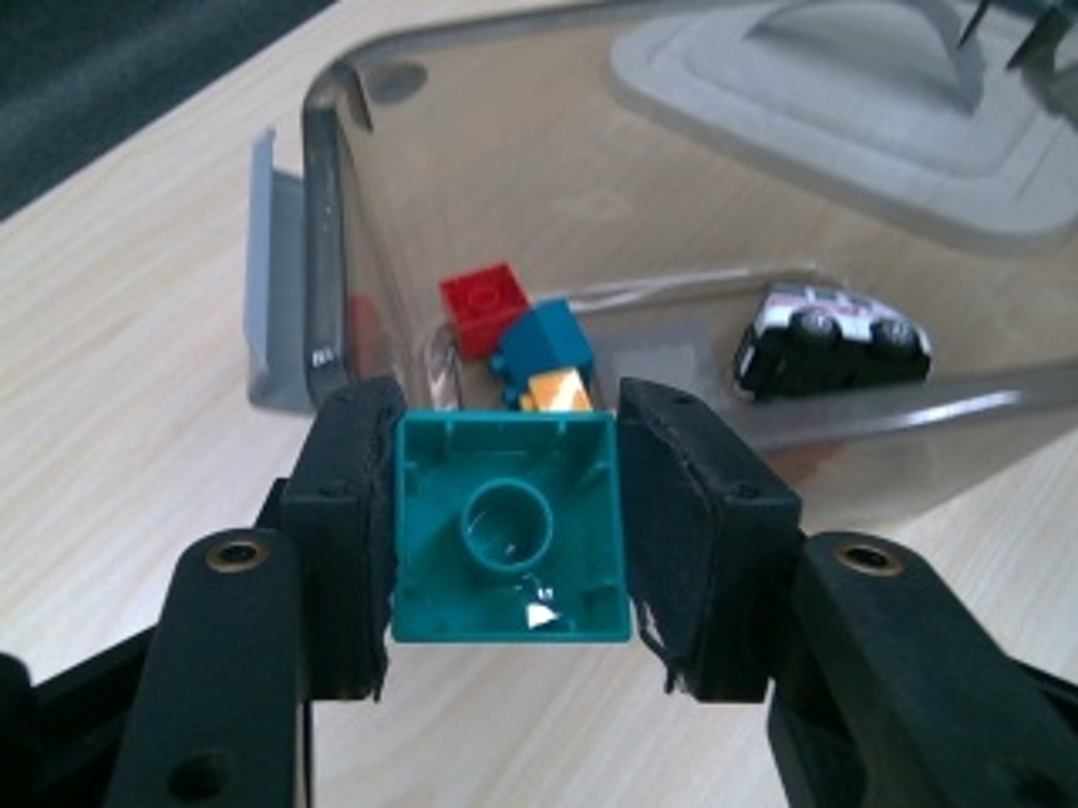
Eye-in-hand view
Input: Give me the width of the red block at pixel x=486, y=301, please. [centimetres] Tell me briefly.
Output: Somewhere near 3.1 centimeters.
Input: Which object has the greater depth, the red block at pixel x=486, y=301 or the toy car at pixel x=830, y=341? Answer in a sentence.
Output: That's the red block.
